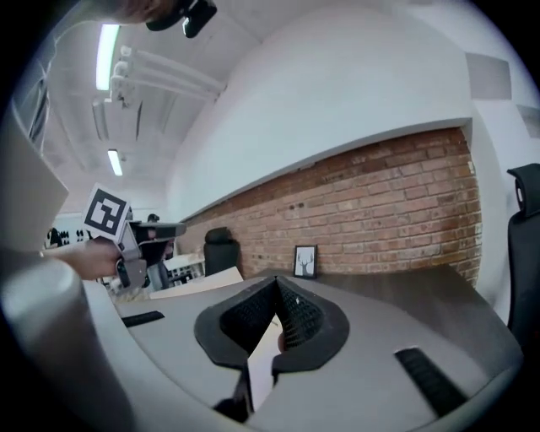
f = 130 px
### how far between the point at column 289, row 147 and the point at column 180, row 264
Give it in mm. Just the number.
1779

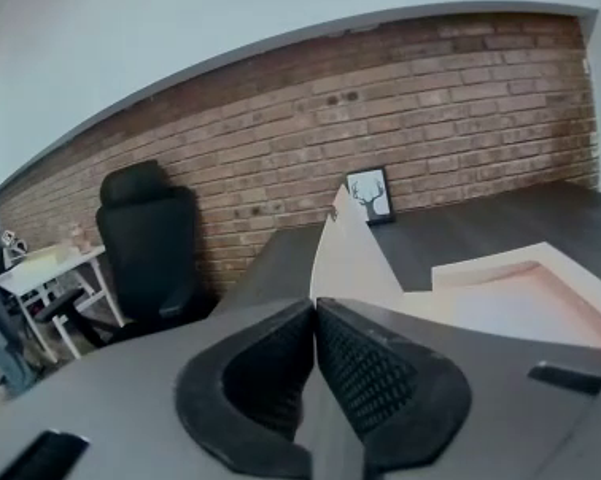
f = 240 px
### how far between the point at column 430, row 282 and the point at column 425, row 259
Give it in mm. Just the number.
84

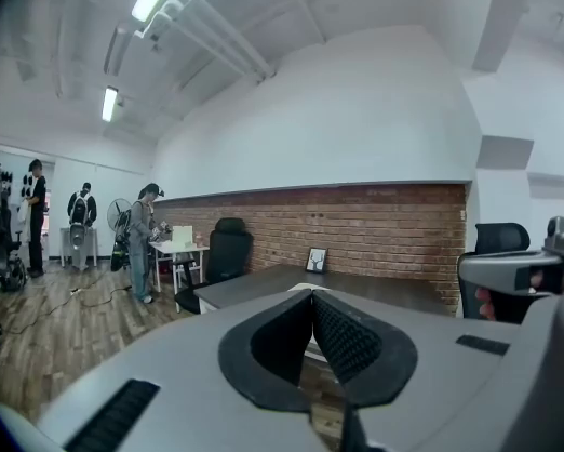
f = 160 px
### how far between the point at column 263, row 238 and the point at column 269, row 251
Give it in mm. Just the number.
143

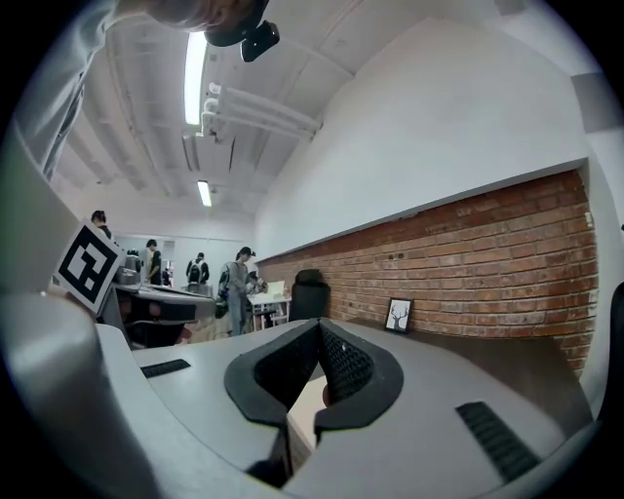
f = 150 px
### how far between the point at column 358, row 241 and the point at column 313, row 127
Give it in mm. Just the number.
1460

